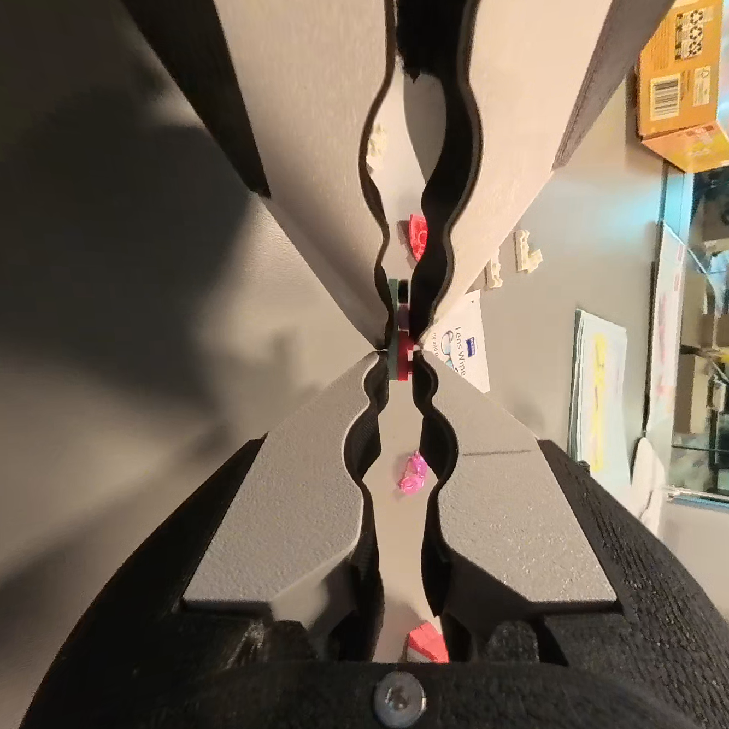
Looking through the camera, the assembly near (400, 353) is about 134 mm away.
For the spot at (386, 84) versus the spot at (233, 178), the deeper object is the spot at (233, 178).
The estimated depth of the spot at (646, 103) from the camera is 378 mm.
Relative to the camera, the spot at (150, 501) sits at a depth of 119 mm.
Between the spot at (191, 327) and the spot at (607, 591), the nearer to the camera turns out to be the spot at (607, 591).
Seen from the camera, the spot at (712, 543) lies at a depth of 3140 mm.
